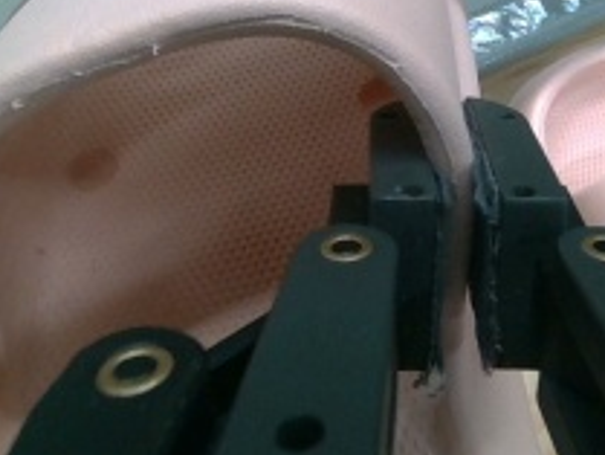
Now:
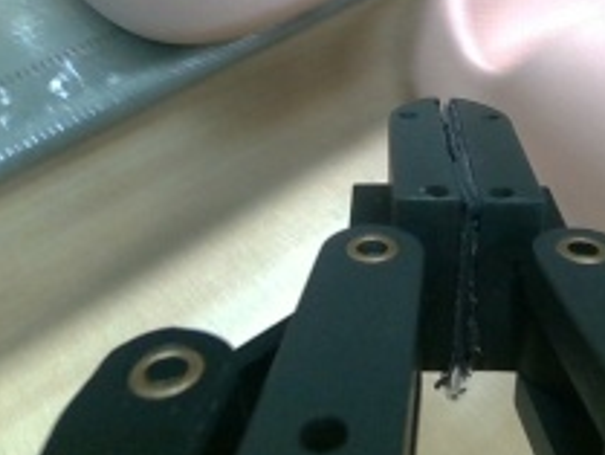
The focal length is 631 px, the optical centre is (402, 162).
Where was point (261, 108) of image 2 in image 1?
hidden
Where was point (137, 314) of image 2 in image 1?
hidden
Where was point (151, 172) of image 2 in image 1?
hidden
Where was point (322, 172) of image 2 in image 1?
hidden
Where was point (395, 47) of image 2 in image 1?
hidden
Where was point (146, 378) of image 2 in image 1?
on the gripper
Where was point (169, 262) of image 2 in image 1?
hidden
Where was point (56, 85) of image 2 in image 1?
hidden
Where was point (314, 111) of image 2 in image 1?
hidden
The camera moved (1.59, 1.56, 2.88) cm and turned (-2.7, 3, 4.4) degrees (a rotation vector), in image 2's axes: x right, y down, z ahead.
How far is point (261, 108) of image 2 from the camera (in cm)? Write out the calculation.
In image 1: hidden, so can't triangulate
Estimated depth ≈ 17.6 cm
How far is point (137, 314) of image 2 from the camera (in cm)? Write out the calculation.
In image 1: hidden, so can't triangulate
Estimated depth ≈ 14.4 cm
